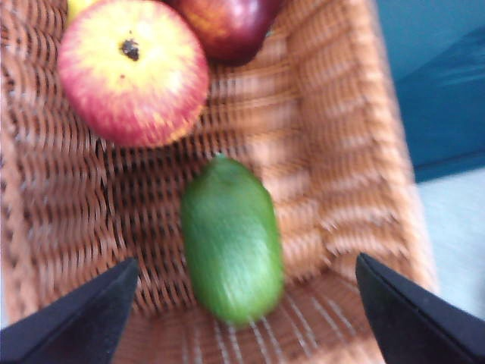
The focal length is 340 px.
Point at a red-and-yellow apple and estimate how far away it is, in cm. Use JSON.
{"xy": [132, 72], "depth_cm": 15.1}
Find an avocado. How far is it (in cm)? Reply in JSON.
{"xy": [231, 241], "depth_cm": 16.2}
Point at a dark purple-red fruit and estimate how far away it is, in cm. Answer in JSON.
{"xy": [228, 26], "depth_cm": 17.8}
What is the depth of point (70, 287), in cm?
17.5
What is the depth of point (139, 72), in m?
0.15
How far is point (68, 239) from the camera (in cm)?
17.8
